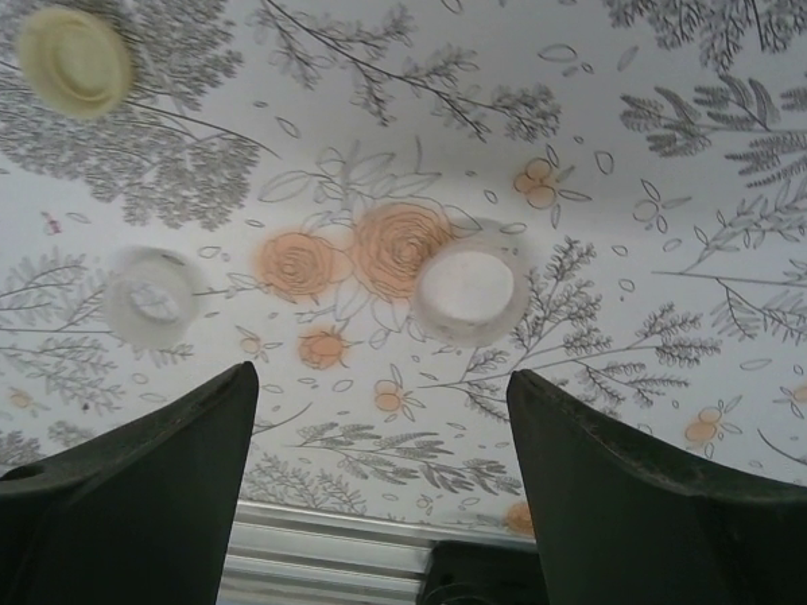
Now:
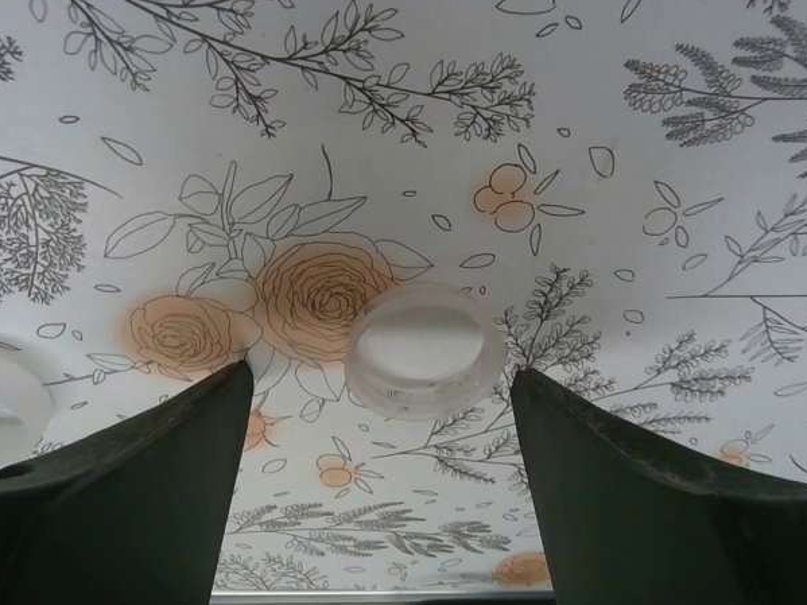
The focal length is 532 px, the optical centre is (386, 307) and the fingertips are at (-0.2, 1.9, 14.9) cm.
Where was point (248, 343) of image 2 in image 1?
[342, 276]
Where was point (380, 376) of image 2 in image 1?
[433, 314]
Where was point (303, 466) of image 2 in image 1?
[364, 389]
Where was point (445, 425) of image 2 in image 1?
[477, 363]
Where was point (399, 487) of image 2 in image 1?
[436, 418]
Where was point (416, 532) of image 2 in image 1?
[445, 465]
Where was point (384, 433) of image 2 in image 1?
[430, 365]
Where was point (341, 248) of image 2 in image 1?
[419, 209]
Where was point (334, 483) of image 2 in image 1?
[386, 407]
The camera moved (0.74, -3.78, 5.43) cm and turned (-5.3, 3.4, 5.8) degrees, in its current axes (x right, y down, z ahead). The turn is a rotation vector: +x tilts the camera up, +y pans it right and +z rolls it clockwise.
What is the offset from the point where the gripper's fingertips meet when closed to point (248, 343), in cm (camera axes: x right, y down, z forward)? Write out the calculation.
In image 1: (342, 276)
Lens distortion: small
Corrected for the turn = (342, 276) rotated by (5.3, -3.4, -5.8) degrees = (304, 232)
Shift in y = 232 - 343 = -111 px
Pixels from centre = 232 - 307 = -75 px
Depth = (focal length * move down - pixels from centre * move ahead) / shift = (532 * (-3.78) - (-75) * 5.43) / (-111) = (-2010.96 - (-407.25)) / (-111) = -1603.71 / (-111) = 14.4 cm
Right of the camera = (x - centre x) * depth / focal length = (248 - 386) * 14.4 / 532 = -3.7 cm
Down from the camera = (y - centre y) * depth / focal length = (343 - 307) * 14.4 / 532 = 1.0 cm
Offset = (right, down, depth) - fingertips = (-3.7, 1.0, 14.4) - (-0.2, 1.9, 14.9) = (-3.5, -0.9, -0.5) cm
Between the fingers? maybe
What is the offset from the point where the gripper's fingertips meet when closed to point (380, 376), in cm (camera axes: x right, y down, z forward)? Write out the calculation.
In image 1: (433, 314)
Lens distortion: small
Corrected for the turn = (433, 314) rotated by (5.3, -3.4, -5.8) degrees = (399, 262)
Shift in y = 262 - 376 = -114 px
Pixels from centre = 262 - 307 = -45 px
Depth = (focal length * move down - pixels from centre * move ahead) / shift = (532 * (-3.78) - (-45) * 5.43) / (-114) = (-2010.96 - (-244.35)) / (-114) = -1766.61 / (-114) = 15.5 cm
Right of the camera = (x - centre x) * depth / focal length = (380 - 386) * 15.5 / 532 = -0.2 cm
Down from the camera = (y - centre y) * depth / focal length = (376 - 307) * 15.5 / 532 = 2.0 cm
Offset = (right, down, depth) - fingertips = (-0.2, 2.0, 15.5) - (-0.2, 1.9, 14.9) = (0.0, 0.1, 0.6) cm
Between the fingers? yes
